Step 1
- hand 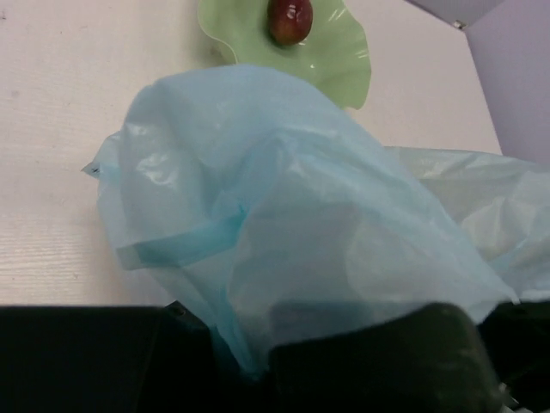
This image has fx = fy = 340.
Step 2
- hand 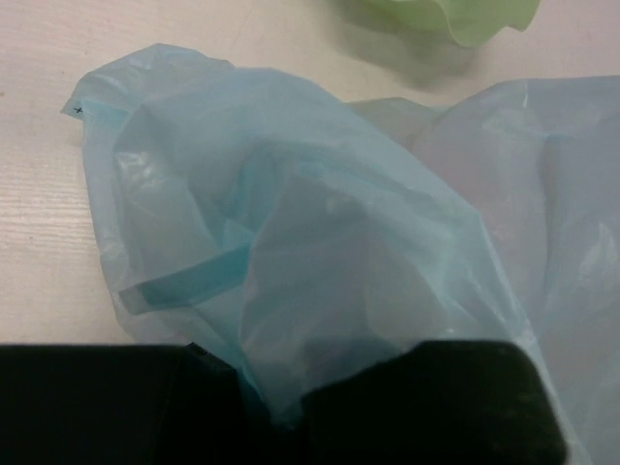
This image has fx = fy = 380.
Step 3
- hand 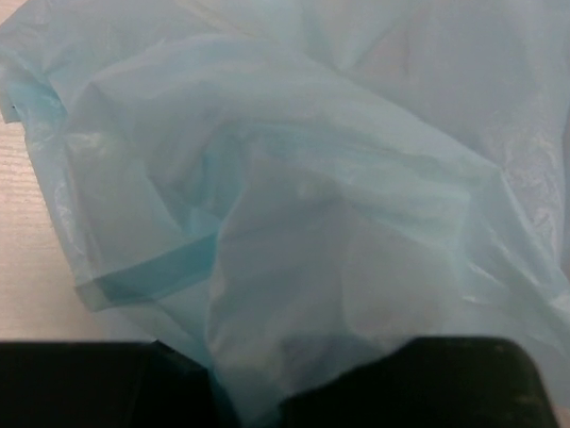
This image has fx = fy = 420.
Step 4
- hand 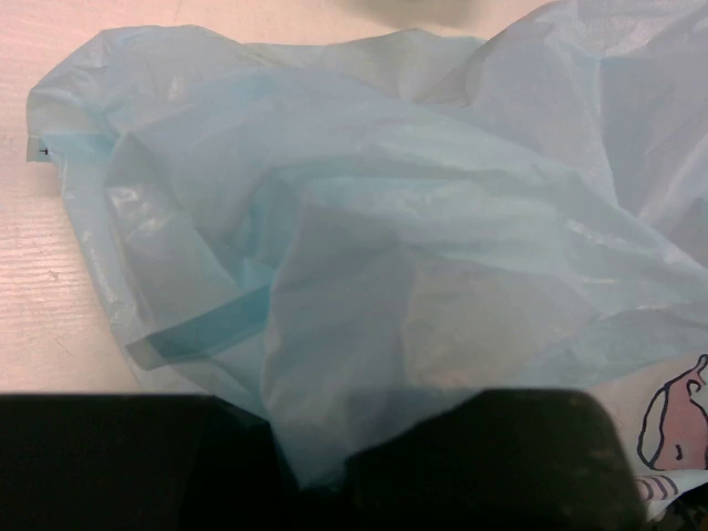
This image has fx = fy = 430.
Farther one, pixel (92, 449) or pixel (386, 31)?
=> pixel (386, 31)
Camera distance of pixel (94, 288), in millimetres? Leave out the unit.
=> 190
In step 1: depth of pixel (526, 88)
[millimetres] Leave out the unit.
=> 680
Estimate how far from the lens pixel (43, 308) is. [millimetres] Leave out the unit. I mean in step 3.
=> 154
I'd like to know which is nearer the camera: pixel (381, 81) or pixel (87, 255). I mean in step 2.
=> pixel (87, 255)
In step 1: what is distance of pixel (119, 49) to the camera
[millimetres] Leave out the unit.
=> 329
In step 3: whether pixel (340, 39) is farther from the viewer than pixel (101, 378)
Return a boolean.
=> True
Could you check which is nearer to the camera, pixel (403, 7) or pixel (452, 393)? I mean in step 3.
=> pixel (452, 393)
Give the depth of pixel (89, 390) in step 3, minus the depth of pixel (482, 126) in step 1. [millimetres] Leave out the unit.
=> -658
